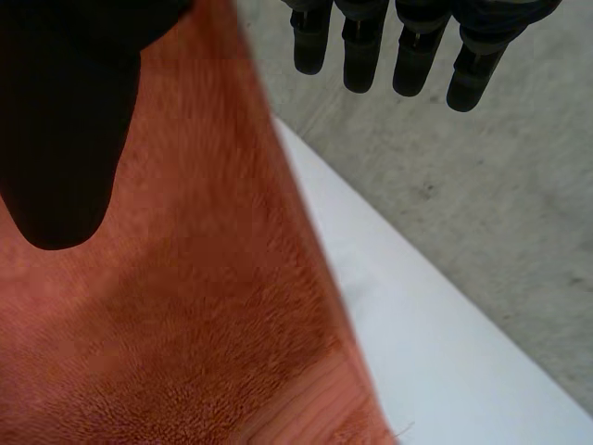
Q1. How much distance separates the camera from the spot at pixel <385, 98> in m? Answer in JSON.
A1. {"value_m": 0.525}

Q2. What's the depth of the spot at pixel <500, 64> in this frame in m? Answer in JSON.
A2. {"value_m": 0.441}

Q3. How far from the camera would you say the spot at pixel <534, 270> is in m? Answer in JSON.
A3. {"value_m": 0.453}

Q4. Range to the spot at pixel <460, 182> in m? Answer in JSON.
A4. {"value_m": 0.484}

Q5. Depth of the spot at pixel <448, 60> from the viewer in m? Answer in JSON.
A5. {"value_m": 0.472}

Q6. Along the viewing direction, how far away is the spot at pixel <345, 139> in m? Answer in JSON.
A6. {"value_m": 0.568}

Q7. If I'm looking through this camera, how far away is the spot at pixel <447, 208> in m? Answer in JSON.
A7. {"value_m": 0.498}

